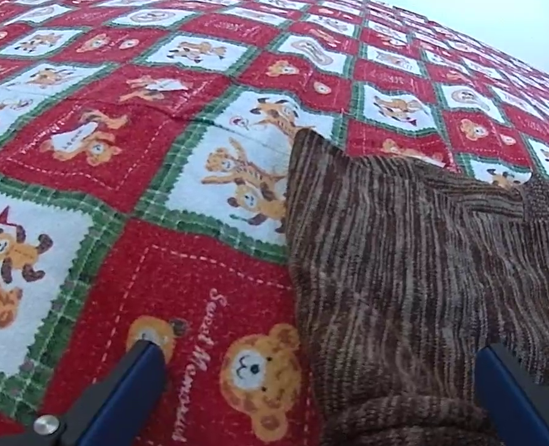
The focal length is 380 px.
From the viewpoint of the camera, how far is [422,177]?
8.24 inches

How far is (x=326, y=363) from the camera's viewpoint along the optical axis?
0.350ft

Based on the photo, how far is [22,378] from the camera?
0.284ft

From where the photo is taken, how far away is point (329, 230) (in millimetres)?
155

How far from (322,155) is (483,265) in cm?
9.7

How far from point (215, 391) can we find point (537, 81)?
107.2 centimetres

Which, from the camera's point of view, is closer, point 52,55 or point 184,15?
point 52,55

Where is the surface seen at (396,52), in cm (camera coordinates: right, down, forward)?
(16.9, -24.7, 47.8)

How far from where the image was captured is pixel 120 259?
130 millimetres

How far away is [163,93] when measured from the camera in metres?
0.234

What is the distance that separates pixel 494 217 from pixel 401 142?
0.096 m

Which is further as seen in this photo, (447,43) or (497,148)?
(447,43)

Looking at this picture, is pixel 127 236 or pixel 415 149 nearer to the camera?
pixel 127 236

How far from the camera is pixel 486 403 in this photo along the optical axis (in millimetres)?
85

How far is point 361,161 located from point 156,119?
0.120 metres

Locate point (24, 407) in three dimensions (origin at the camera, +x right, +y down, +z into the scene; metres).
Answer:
(-0.074, 0.051, 0.080)

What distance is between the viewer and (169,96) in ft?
0.761
